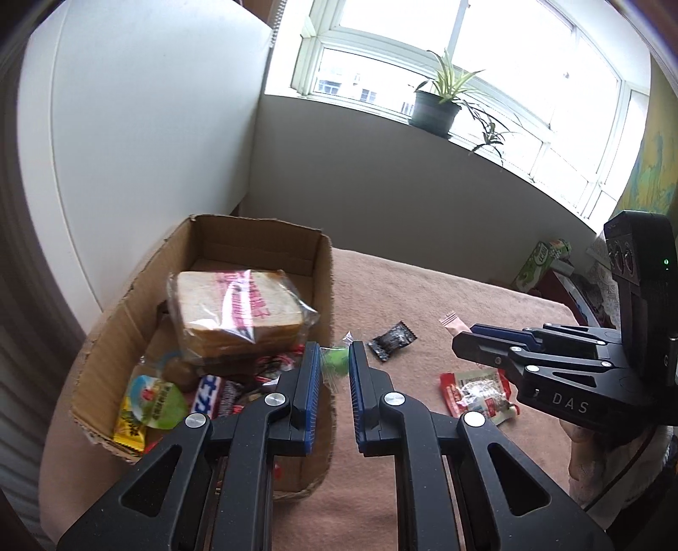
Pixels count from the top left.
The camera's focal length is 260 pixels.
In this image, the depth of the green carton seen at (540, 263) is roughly 790 mm.
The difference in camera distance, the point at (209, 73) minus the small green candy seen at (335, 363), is 169 mm.
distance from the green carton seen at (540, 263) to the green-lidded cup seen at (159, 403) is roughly 1150 mm
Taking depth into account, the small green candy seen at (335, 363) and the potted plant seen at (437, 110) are 743 mm apart.
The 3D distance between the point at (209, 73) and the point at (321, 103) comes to 363 mm.
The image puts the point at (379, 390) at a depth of 86 mm.
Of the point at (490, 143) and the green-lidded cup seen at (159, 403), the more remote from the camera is the point at (490, 143).
